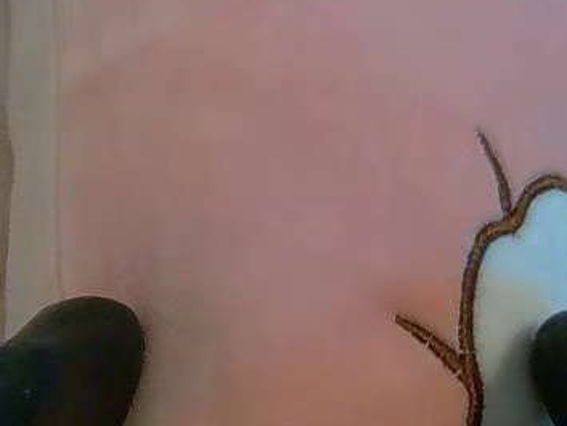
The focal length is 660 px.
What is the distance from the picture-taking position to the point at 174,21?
126 mm

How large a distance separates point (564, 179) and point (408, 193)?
1.42 inches

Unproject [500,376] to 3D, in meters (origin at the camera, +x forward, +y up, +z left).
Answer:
(0.102, -0.027, -0.035)

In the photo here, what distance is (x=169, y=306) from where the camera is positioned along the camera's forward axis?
10.3 centimetres

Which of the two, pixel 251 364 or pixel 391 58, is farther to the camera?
pixel 391 58

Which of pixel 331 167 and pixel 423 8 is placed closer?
pixel 331 167

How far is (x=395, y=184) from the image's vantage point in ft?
0.366

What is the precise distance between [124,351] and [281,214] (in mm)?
33

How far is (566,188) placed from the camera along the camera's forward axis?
12.4 centimetres

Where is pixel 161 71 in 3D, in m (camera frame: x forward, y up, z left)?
(0.121, 0.026, 0.022)

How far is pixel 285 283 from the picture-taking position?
0.101 metres

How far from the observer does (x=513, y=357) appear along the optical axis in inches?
4.10

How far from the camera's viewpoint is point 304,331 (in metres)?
0.097

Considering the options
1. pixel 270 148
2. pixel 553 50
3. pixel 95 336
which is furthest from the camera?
pixel 553 50

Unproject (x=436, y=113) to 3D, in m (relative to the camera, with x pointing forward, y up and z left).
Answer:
(0.120, 0.018, -0.028)

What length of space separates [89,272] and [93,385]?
0.029m

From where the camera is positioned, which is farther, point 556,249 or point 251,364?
point 556,249

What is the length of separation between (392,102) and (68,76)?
0.206 feet

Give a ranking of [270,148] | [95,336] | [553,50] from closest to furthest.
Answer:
[95,336] < [270,148] < [553,50]

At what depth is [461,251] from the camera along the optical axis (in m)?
0.109

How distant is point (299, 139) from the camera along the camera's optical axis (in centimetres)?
11.2

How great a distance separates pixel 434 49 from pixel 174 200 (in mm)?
58
